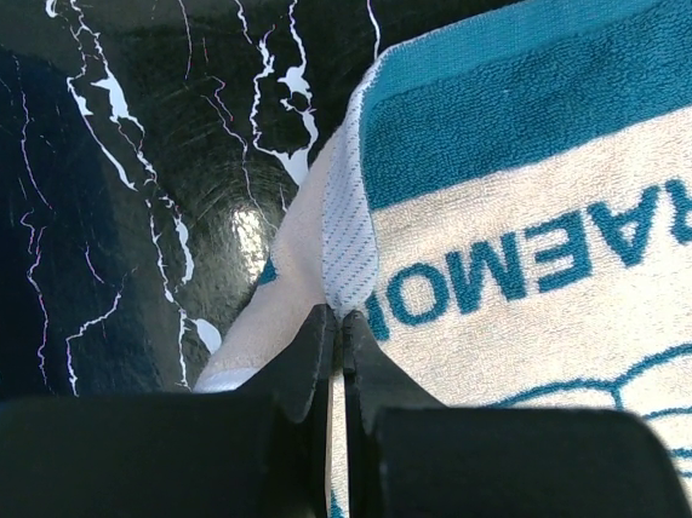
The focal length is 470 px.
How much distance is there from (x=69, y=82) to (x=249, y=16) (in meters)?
0.07

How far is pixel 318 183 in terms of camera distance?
168 mm

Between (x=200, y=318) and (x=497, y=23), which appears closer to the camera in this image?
(x=497, y=23)

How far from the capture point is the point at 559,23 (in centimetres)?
15.6

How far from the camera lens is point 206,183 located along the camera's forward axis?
177 millimetres

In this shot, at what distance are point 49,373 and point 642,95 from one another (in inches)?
10.03

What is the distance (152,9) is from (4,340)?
0.15 meters

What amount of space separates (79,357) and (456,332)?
0.516 feet

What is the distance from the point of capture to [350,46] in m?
0.16

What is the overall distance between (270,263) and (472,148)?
8.6 centimetres

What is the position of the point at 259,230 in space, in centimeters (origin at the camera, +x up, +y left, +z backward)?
(1.1, 3.3, -18.2)

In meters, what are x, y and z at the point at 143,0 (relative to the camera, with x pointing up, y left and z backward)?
(0.088, 0.069, -0.160)

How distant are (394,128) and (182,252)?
94 millimetres

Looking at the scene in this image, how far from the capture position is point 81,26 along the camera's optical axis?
0.533ft

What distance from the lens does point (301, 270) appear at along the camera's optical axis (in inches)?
6.68

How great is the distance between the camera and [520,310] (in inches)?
7.34

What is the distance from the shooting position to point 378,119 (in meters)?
0.17

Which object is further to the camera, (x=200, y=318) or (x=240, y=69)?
(x=200, y=318)

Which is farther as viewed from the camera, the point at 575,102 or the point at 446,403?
the point at 446,403

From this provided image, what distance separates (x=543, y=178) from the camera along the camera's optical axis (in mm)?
170

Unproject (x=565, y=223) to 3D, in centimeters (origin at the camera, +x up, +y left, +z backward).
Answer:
(1.3, -8.3, -17.7)
